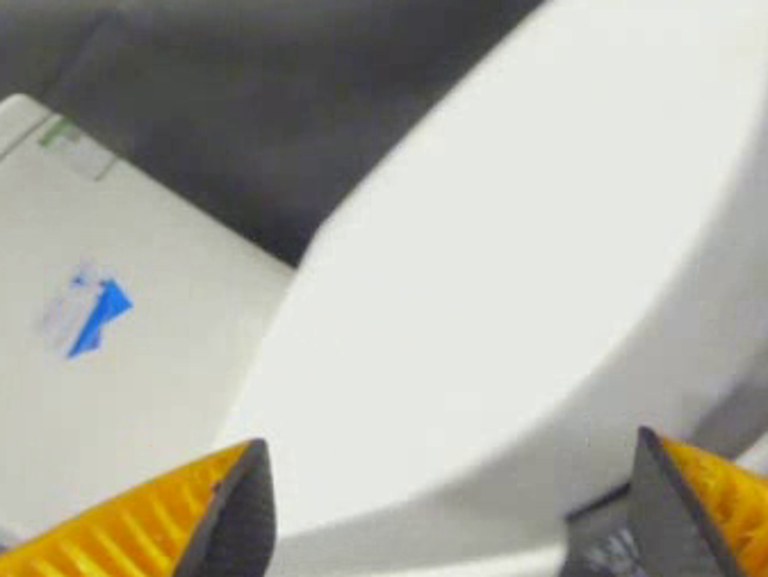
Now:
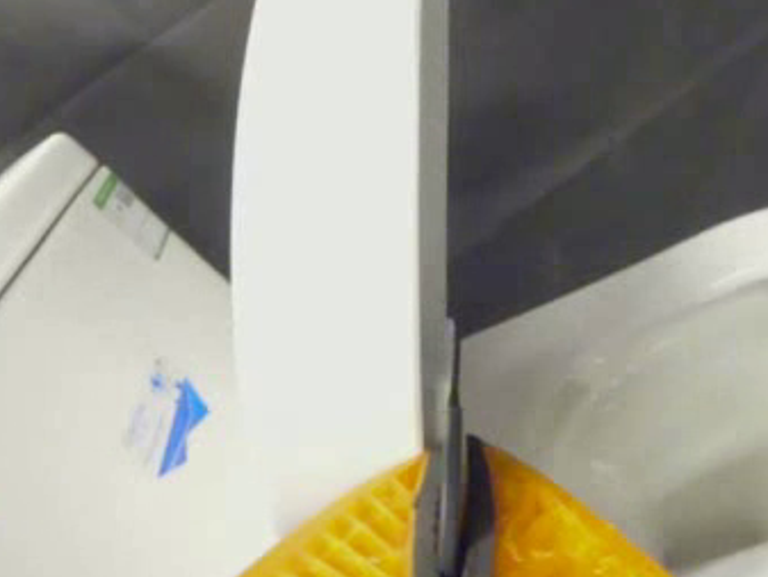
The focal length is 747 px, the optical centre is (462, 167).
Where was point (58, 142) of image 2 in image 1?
[14, 101]
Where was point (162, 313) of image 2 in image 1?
[96, 225]
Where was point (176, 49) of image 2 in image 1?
[140, 4]
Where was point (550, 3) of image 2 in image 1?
out of view
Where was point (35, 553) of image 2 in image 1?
out of view
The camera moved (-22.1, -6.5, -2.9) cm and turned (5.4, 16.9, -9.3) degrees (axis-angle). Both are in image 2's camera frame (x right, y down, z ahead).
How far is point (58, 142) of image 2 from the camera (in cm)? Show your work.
In image 1: (14, 101)
Lens distortion: too large to triangulate
Depth ≈ 43.4 cm
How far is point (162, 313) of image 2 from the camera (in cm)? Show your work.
In image 1: (96, 225)
Lens distortion: too large to triangulate
Depth ≈ 42.1 cm
